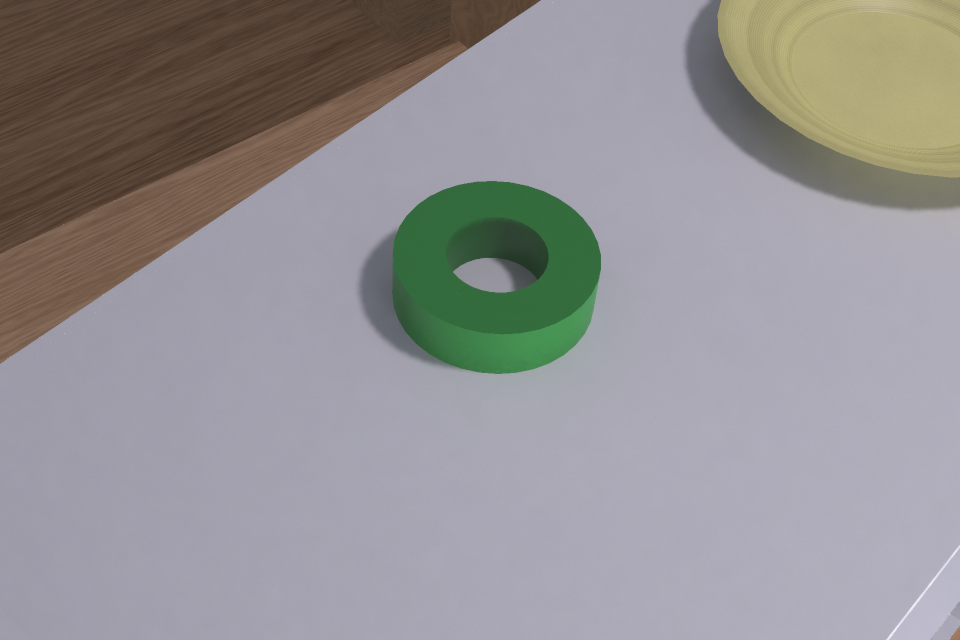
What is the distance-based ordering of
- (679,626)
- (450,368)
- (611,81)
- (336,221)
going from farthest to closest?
(611,81) > (336,221) > (450,368) > (679,626)

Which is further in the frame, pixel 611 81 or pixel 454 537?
pixel 611 81

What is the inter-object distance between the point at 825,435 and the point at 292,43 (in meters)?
2.271

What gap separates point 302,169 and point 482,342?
0.350 feet

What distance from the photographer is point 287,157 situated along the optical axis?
1.114 metres

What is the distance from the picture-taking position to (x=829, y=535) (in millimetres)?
399

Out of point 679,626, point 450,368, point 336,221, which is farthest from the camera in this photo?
point 336,221

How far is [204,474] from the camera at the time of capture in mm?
400

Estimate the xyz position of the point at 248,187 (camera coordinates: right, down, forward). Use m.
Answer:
(-0.180, -0.103, 1.090)

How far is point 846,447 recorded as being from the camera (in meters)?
0.419

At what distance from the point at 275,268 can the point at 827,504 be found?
0.186 m

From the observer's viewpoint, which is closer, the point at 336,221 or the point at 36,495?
the point at 36,495

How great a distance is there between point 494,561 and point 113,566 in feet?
0.339

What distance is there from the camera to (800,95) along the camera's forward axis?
0.515 metres

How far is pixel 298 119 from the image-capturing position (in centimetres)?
114.4

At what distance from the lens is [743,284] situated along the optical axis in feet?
1.509

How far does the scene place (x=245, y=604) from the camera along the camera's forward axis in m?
0.375

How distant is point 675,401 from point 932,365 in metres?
0.085

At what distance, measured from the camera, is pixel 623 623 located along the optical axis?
37.7 cm

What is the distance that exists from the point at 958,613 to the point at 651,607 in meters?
0.555

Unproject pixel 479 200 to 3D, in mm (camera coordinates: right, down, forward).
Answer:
(0, -38, 451)

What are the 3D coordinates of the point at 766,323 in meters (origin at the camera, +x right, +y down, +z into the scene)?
(0.092, 0.001, 0.449)
